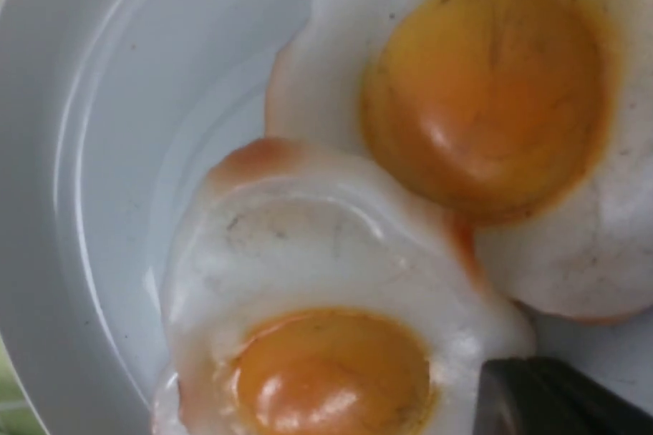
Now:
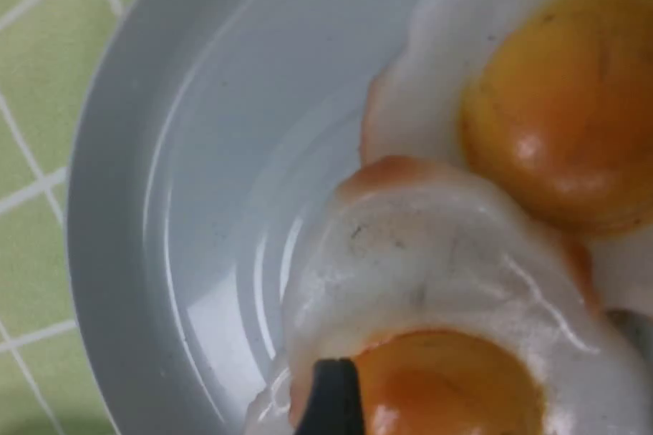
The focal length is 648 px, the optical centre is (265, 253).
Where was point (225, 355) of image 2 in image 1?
[140, 326]
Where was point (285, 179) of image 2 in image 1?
[194, 151]
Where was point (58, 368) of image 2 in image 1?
out of view
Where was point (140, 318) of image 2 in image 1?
[53, 285]
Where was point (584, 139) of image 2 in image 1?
[474, 129]
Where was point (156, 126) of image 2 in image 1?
[64, 90]
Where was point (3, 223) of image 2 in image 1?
out of view
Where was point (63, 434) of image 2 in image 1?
out of view
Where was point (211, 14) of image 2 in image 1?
out of view
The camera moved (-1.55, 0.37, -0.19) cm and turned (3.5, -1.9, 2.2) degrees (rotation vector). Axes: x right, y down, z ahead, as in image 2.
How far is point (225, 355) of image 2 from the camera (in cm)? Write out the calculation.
Match in image 1: (140, 326)
Lens distortion: small
With the camera's turn undone = (140, 326) rotated by (-3.5, 1.9, -2.2) degrees = (165, 370)
Disparity in x = 165 - 225 = -60 px
Pixels from centre = 165 - 265 = -100 px
Depth = (focal length × move right - pixels from centre × move ahead) / disparity = (648 × (-1.55) - (-100) × (-0.19)) / (-60) = (-1004.4 - 19) / (-60) = -1023.4 / (-60) = 17.1 cm
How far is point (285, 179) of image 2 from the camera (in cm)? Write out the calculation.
Match in image 1: (194, 151)
Lens distortion: small
With the camera's turn undone = (194, 151) rotated by (-3.5, 1.9, -2.2) degrees = (213, 194)
Disparity in x = 213 - 285 = -72 px
Pixels from centre = 213 - 265 = -52 px
Depth = (focal length × move right - pixels from centre × move ahead) / disparity = (648 × (-1.55) - (-52) × (-0.19)) / (-72) = (-1004.4 - 9.88) / (-72) = -1014.28 / (-72) = 14.1 cm
